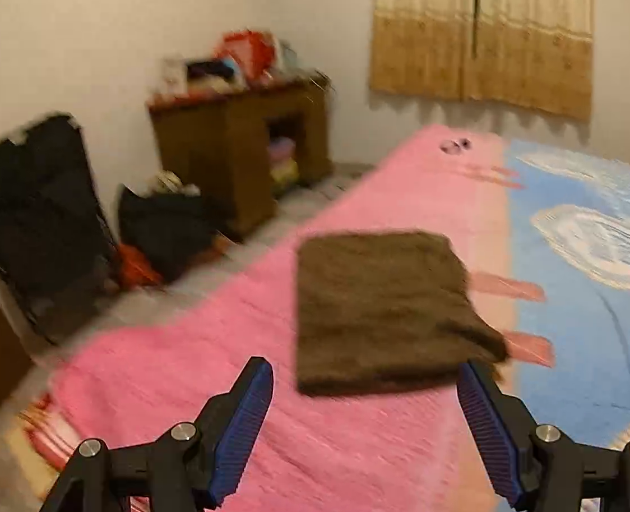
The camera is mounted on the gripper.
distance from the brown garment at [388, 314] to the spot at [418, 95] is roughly 7.1 ft
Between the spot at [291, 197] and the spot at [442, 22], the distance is 5.0 ft.
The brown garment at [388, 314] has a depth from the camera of 1.1 ft.
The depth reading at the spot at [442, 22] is 5.5 ft.
